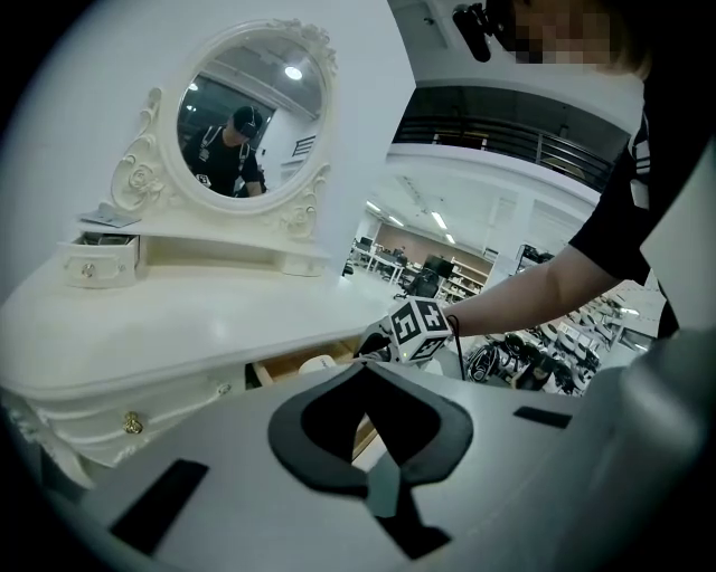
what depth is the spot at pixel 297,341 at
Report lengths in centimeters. Around 28.6 cm.
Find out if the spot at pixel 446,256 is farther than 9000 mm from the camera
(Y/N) N.
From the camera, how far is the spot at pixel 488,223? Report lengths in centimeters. Around 328.9 cm.
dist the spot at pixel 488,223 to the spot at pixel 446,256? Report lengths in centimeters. Around 163.8 cm.
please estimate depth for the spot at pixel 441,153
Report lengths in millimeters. Around 2106 mm.
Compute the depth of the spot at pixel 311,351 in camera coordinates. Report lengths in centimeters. Around 44.4 cm.
